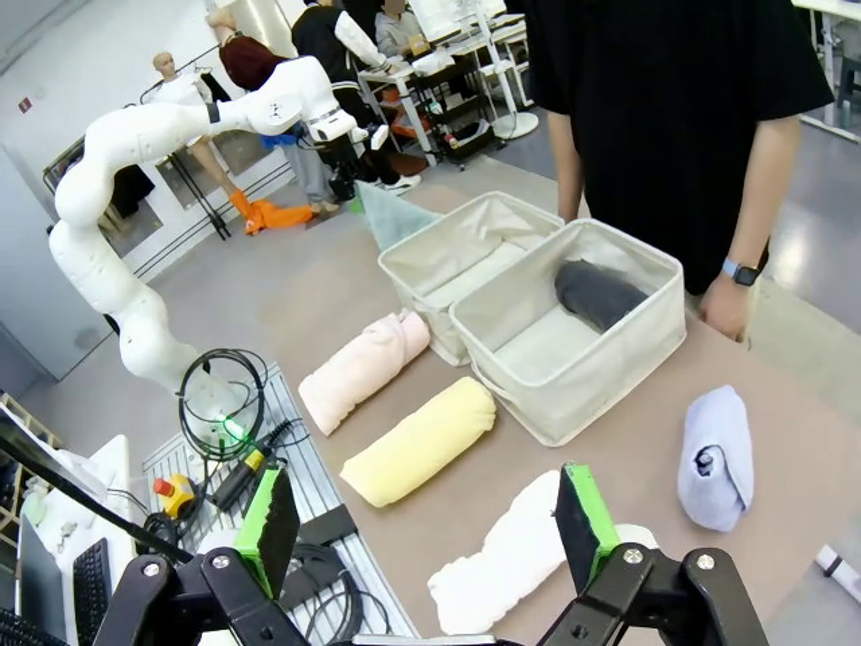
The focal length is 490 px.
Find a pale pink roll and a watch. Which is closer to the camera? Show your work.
Pale pink roll: pixel (371, 360), depth ≈ 78.9 cm
Watch: pixel (743, 275), depth ≈ 62.3 cm
Depths: 62.3 < 78.9
Closer to the camera: watch
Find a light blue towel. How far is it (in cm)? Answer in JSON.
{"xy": [716, 471], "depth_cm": 35.8}
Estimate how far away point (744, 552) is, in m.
0.442
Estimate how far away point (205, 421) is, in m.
1.015
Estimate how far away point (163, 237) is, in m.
4.016
